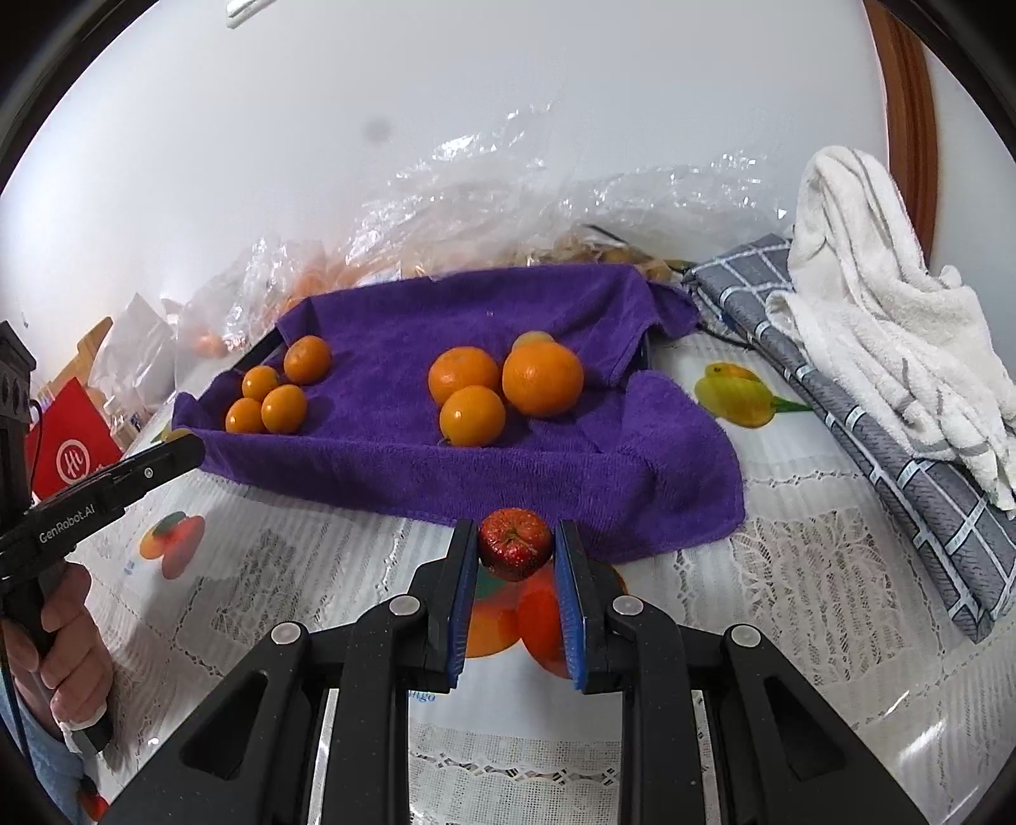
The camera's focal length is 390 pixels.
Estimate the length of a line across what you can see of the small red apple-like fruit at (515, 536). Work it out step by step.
Physical size ≈ 2.2 cm
Edges: (515, 508), (515, 580)
Apparent size = 580 - 508 = 72 px
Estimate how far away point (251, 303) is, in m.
0.351
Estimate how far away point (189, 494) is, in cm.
21.6
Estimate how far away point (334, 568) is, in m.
0.161
